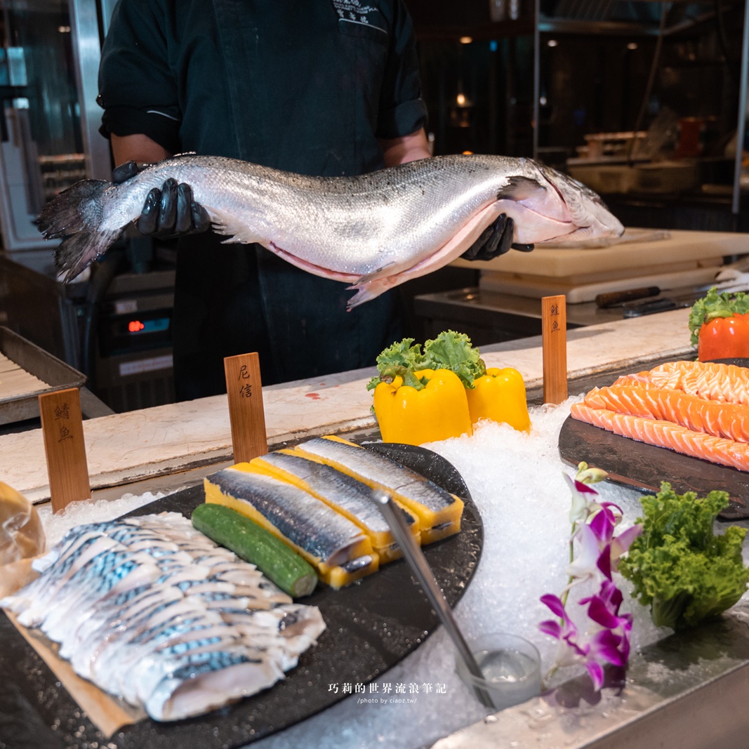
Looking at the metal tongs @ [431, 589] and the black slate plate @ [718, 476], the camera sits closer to the metal tongs.
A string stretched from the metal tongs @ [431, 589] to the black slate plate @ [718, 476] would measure 44 centimetres.
